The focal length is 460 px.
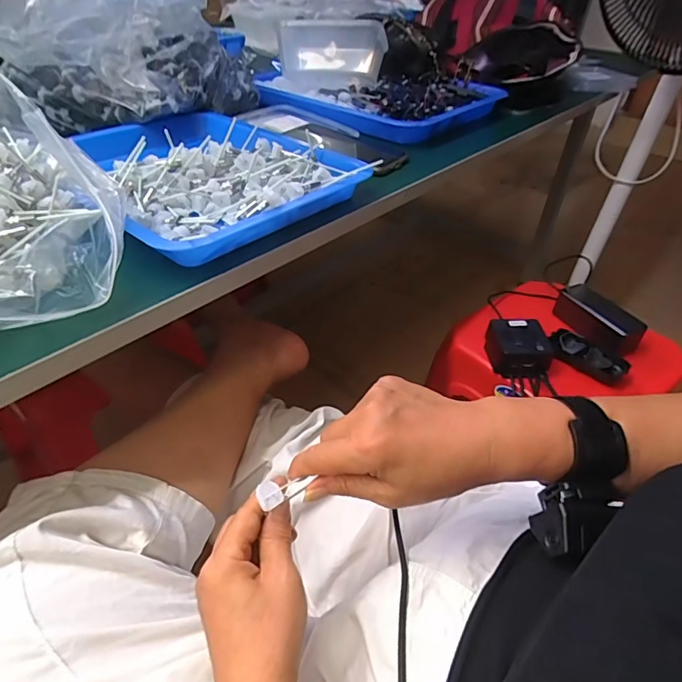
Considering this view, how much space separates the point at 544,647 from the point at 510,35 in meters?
0.818

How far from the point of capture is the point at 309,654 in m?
0.339

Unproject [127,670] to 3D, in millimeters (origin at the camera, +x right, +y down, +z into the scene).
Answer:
(-135, 208, 294)

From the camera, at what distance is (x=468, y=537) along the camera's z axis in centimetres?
35.9

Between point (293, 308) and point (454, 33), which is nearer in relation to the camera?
point (454, 33)

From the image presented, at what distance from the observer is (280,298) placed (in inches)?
52.74

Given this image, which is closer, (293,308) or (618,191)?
(618,191)

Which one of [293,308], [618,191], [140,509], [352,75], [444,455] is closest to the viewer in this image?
[444,455]

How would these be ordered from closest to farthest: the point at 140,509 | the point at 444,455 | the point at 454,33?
the point at 444,455 < the point at 140,509 < the point at 454,33

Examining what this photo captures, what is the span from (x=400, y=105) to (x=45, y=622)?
69.0cm

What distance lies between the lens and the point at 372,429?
291 millimetres

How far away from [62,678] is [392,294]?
4.722 feet

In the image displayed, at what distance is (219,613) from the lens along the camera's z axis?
26.8cm

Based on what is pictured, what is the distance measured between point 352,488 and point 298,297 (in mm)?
1083

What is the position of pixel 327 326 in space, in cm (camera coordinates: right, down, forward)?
(-4.1, -4.4, 137.0)

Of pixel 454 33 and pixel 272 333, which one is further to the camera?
pixel 454 33

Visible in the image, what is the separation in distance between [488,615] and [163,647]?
0.218 m

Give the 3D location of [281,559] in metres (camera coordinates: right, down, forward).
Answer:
(-0.038, 0.139, 0.295)

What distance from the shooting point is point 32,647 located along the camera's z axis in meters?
0.287

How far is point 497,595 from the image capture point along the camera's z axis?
0.307 metres

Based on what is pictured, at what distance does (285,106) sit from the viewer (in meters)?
0.719

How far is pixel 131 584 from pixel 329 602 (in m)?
0.205

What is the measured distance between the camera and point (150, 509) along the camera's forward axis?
38.5 cm
